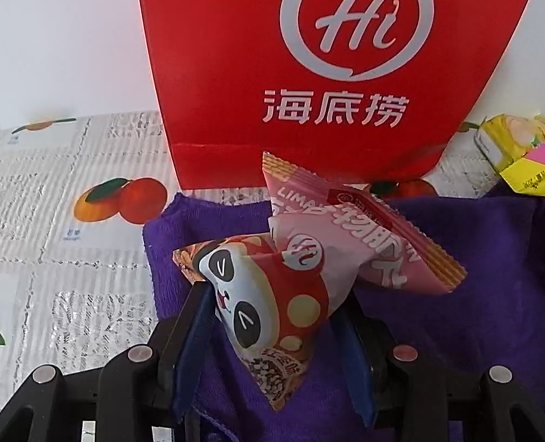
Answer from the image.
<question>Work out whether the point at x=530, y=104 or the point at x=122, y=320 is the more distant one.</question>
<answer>the point at x=530, y=104</answer>
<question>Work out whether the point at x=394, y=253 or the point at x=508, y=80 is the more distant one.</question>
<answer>the point at x=508, y=80</answer>
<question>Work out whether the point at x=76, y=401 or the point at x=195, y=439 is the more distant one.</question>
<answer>the point at x=195, y=439</answer>
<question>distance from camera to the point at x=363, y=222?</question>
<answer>0.095 metres</answer>
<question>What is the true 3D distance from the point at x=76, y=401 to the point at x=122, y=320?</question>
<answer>0.146 metres</answer>
